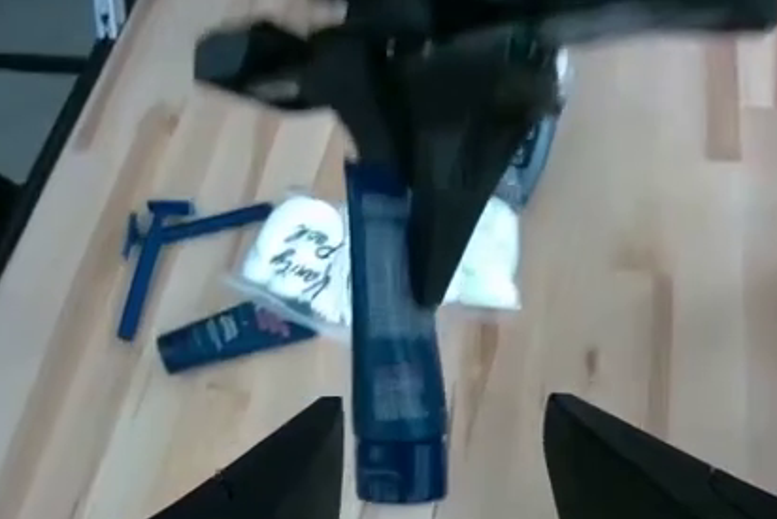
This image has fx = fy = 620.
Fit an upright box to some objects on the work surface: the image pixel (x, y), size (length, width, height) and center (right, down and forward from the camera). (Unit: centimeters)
- dark blue tube: [244, 329]; [9.5, 3.4, 2.8]; [-10.3, 4.9, 41.3] cm

